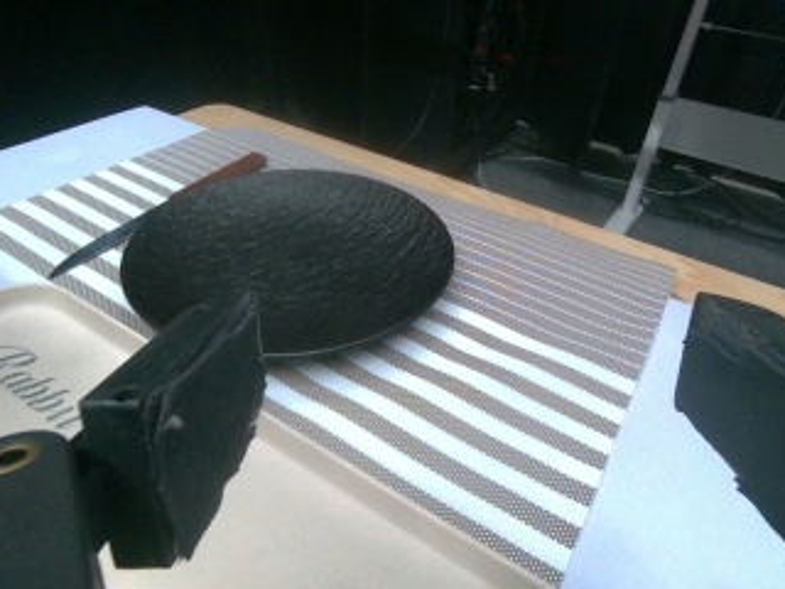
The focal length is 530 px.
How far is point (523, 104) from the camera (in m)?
2.044
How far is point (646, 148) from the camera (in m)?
1.562
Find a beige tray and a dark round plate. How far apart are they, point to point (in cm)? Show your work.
Beige tray: at (315, 528), depth ≈ 22.3 cm
Dark round plate: at (315, 239), depth ≈ 38.0 cm
Offset across the image ≈ 14.1 cm
Depth offset = 38.0 - 22.3 = 15.7 cm
Straight-line distance = √(offset across the image² + depth offset²) = √(14.1² + 15.7²) = 21.1 cm
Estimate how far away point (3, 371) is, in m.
0.276
